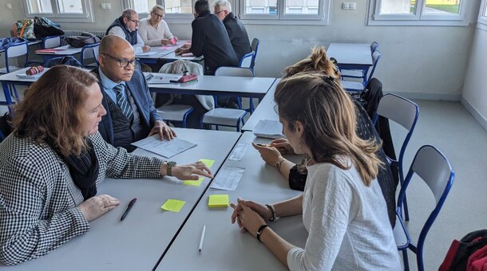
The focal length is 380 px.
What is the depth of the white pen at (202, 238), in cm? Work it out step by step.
Edges: (204, 224), (199, 252)
Physical size across the line of sight ≈ 9.2 cm
Size in the image = √((204 − 199)² + (252 − 224)²) = 28 px
Depth = focal length × physical size / size in the image = 380 × 9.2 / 28 = 124.9 cm
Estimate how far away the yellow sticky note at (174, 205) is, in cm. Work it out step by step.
Edges: (160, 208), (185, 202)
Physical size across the line of sight ≈ 9.7 cm
Size in the image = √((185 − 160)² + (208 − 202)²) = 26 px
Depth = focal length × physical size / size in the image = 380 × 9.7 / 26 = 141.8 cm
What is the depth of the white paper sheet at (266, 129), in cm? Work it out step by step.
Edges: (252, 132), (283, 134)
Physical size across the line of sight ≈ 17.7 cm
Size in the image = √((283 − 252)² + (134 − 132)²) = 31 px
Depth = focal length × physical size / size in the image = 380 × 17.7 / 31 = 217.0 cm
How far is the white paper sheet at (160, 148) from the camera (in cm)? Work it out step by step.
Edges: (132, 143), (189, 149)
Physical size across the line of sight ≈ 30.3 cm
Size in the image = √((189 − 132)² + (149 − 143)²) = 57 px
Depth = focal length × physical size / size in the image = 380 × 30.3 / 57 = 202.0 cm
